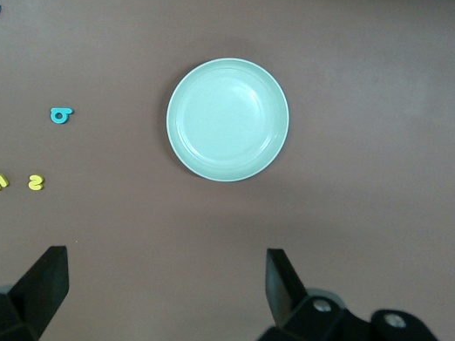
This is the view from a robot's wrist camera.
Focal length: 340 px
In the pointing direction, the distance still to close between the jaws and the round pale mint-green plate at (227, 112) is 400 millimetres.
The side-to-side move that centers the gripper on the round pale mint-green plate is 73 millimetres right.
From the hand camera's perspective, the round pale mint-green plate is offset from the gripper centerline by 48 millimetres up.
